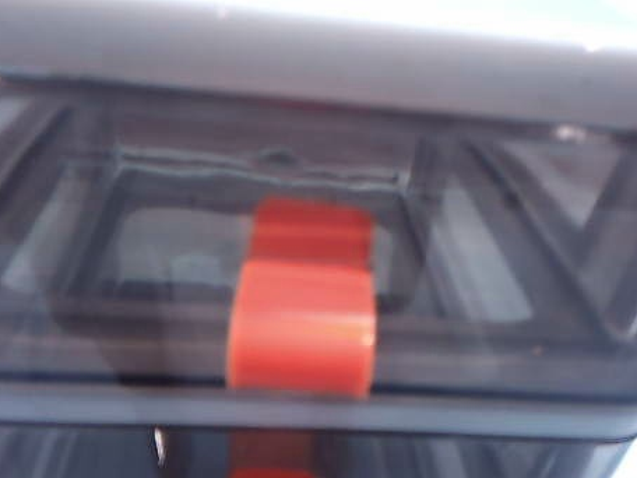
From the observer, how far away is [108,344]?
10.5 cm

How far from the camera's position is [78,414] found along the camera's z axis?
0.349ft

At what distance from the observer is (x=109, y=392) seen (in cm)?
10.6

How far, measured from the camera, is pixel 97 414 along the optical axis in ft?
0.348
